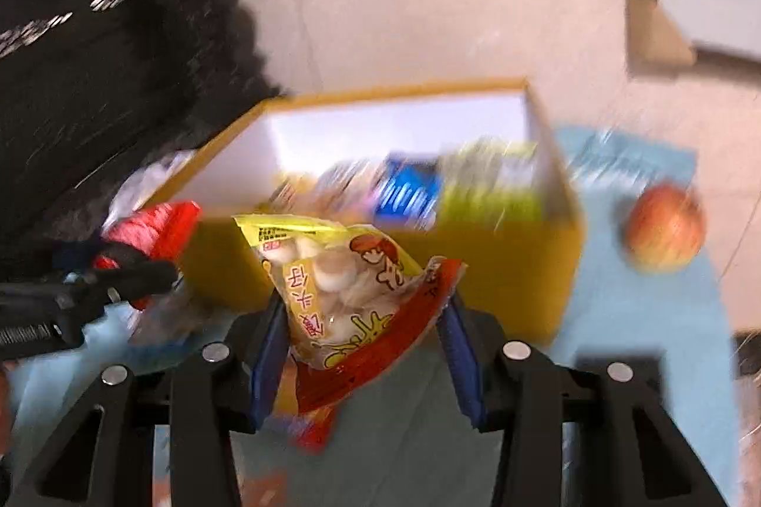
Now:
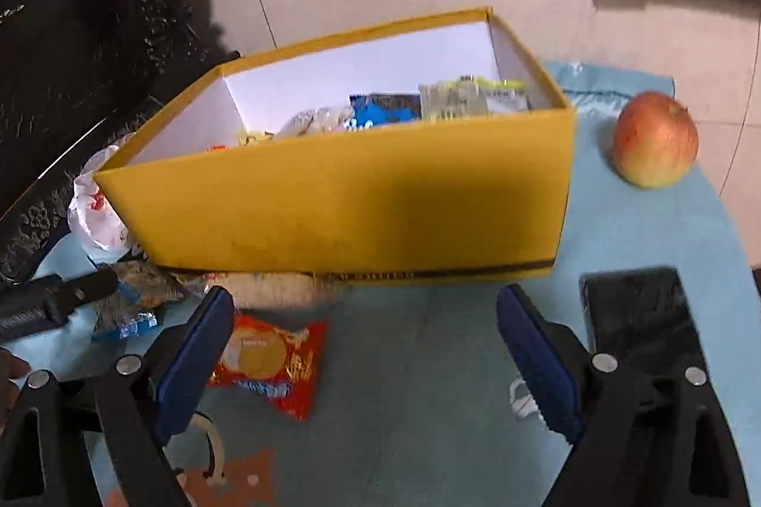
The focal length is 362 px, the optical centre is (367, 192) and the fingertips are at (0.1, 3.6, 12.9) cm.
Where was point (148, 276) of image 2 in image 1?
[184, 303]
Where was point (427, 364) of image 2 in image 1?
[430, 415]
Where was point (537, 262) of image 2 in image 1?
[538, 335]
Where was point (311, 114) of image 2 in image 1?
[349, 167]
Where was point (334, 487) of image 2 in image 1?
out of view
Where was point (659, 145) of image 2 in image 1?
[668, 237]
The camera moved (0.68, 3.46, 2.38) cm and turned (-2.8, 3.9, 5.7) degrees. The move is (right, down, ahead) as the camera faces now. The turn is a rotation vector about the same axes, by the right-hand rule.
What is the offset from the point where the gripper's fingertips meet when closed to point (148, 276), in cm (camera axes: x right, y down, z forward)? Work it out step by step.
Same point in image 1: (184, 303)
Lens distortion: too large to triangulate
Depth ≈ 25.2 cm
Right of the camera ≈ -17.9 cm
Down from the camera ≈ 6.9 cm
Offset = (right, down, depth) - fingertips = (-17.9, 6.9, 25.2) - (0.1, 3.6, 12.9) = (-18.0, 3.3, 12.3) cm
Between the fingers? no
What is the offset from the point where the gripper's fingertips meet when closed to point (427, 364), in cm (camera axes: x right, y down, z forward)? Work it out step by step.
Same point in image 1: (430, 415)
Lens distortion: too large to triangulate
Depth ≈ 18.7 cm
Right of the camera ≈ 3.4 cm
Down from the camera ≈ 9.7 cm
Offset = (right, down, depth) - fingertips = (3.4, 9.7, 18.7) - (0.1, 3.6, 12.9) = (3.3, 6.1, 5.8) cm
Between the fingers? no
